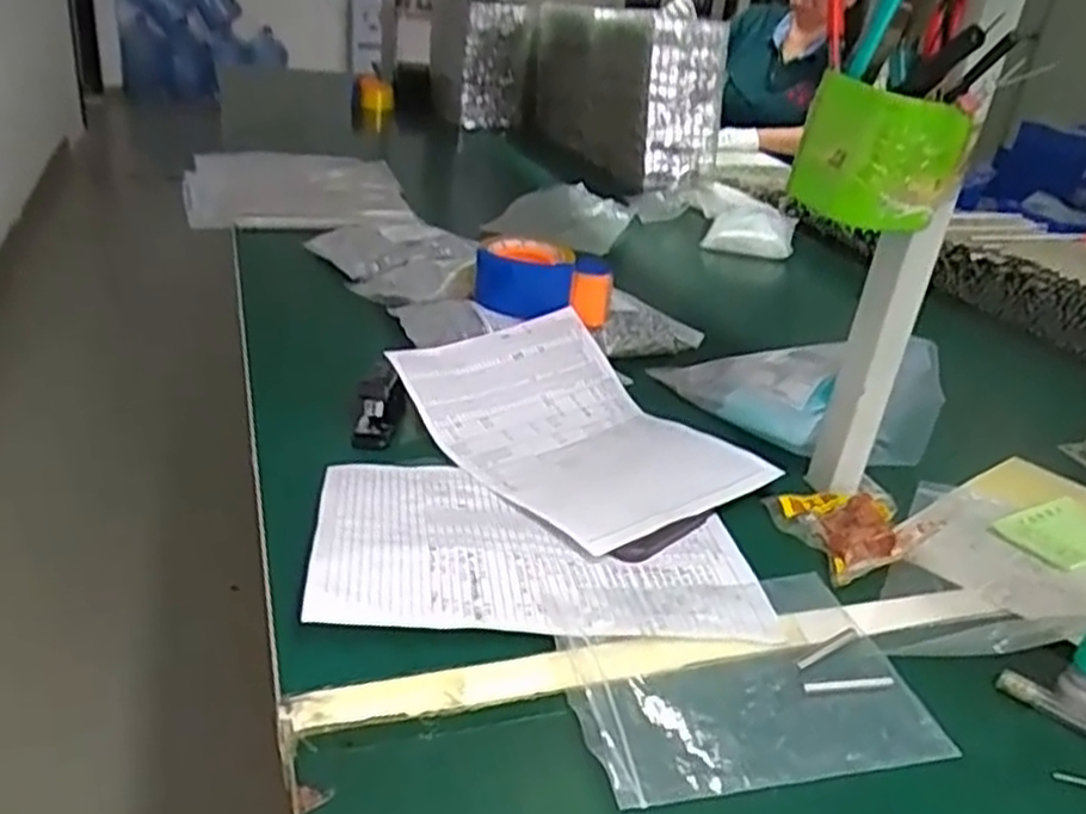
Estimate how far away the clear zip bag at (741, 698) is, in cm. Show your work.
Edge pixels: (568, 693), (960, 757)
Real size ~ 22.8 cm
Size in pixels = sqrt((960 - 568)**2 + (757 - 693)**2) = 397 px
Focal length ~ 870 px
Distance = focal length * real size / size in pixels = 870 * 22.8 / 397 = 50.0 cm
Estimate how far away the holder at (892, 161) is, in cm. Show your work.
Edge pixels: (803, 134), (960, 180)
Real size ~ 10.4 cm
Size in pixels = sqrt((960 - 803)**2 + (180 - 134)**2) = 164 px
Distance = focal length * real size / size in pixels = 870 * 10.4 / 164 = 55.2 cm
